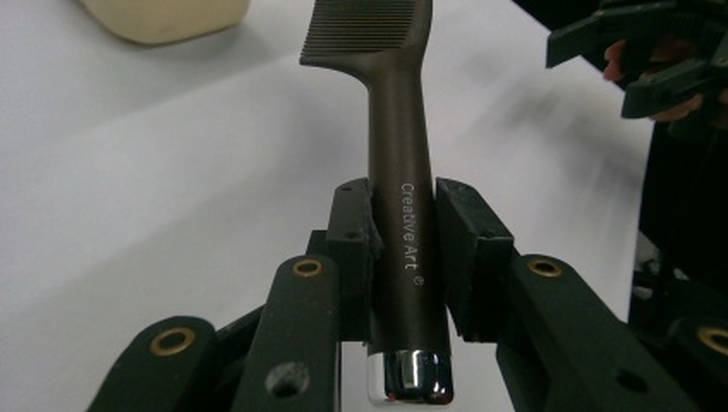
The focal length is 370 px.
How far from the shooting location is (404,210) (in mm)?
94

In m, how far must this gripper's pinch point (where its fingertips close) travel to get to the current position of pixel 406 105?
0.031

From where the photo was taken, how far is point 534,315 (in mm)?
60

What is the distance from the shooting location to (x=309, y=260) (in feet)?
0.242

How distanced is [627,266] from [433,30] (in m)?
0.250

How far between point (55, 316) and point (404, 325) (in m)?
0.116

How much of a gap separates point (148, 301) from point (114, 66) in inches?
4.67

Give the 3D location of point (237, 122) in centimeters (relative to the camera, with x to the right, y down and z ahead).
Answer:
(-6.5, -4.3, 19.1)

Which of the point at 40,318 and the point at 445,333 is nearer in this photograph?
the point at 445,333

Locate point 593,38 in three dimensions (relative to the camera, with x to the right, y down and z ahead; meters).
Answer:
(0.170, -0.125, 0.275)

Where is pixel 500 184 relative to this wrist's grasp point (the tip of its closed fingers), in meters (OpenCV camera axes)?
(0.085, -0.017, 0.147)

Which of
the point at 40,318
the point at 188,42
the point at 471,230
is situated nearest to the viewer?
the point at 471,230

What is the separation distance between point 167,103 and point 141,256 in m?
0.080

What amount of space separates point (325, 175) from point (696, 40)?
0.267 metres

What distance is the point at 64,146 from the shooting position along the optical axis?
149 mm

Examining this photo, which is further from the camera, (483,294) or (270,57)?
(270,57)

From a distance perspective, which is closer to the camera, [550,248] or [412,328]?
[412,328]

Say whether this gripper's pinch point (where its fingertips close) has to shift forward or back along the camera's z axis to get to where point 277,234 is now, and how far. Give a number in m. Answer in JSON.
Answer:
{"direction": "forward", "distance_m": 0.057}

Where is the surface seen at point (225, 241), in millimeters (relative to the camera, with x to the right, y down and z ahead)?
(-58, 15, 157)

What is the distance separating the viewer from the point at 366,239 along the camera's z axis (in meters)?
0.079

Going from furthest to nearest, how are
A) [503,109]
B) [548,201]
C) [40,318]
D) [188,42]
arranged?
[503,109], [548,201], [188,42], [40,318]

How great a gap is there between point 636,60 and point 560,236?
15.0 centimetres

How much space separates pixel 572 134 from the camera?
342 millimetres

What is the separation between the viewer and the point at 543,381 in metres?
0.065

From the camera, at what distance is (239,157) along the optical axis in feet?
0.594

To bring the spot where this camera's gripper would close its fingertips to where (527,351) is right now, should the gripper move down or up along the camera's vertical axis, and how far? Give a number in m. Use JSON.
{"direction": "down", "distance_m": 0.026}

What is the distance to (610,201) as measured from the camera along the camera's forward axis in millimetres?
309
